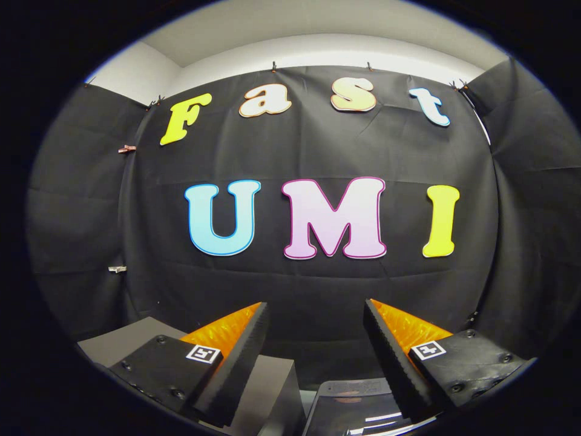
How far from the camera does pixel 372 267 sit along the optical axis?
2.115 feet

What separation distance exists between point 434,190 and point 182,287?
3.938 feet

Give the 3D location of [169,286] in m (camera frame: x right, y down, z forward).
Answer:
(-0.634, 0.384, 0.816)

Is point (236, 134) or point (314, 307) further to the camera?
point (236, 134)

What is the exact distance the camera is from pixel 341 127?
698 mm

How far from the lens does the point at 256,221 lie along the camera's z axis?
73.6 cm

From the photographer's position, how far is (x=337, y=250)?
673 millimetres

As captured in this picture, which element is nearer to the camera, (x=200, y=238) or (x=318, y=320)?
(x=318, y=320)

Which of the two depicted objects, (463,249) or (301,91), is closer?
(463,249)

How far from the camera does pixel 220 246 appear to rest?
75.9 centimetres

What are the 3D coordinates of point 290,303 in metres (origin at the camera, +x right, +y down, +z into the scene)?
(-0.009, 0.375, 0.697)

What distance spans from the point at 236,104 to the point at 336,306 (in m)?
1.122

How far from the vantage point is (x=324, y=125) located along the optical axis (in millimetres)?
710

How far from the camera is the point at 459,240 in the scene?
577 mm

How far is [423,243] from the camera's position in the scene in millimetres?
610

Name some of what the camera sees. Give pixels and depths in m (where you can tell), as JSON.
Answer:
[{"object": "grey box-like block", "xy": [265, 387]}, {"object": "black cloth wall", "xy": [311, 284], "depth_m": 0.685}]

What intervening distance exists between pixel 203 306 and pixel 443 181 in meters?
1.214

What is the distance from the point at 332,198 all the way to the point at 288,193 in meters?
0.160
